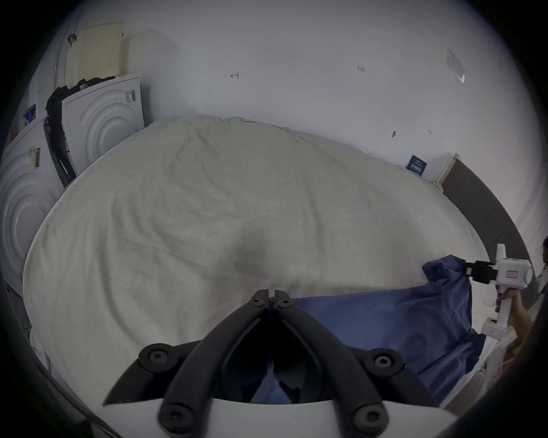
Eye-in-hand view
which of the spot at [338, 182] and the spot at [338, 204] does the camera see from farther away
Of the pair the spot at [338, 182] and the spot at [338, 204], the one farther out is the spot at [338, 182].

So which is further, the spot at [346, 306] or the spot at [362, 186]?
For the spot at [346, 306] versus the spot at [362, 186], the deeper object is the spot at [362, 186].

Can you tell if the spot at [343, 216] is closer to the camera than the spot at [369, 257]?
no

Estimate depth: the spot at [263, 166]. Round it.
Measured from the camera, the spot at [263, 166] is 16 in away.

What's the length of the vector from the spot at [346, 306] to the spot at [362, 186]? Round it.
The distance from the spot at [346, 306] to the spot at [362, 186] is 15 in.

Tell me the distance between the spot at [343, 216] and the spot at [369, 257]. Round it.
Measured in 3D, the distance from the spot at [343, 216] to the spot at [369, 257] is 4 in.

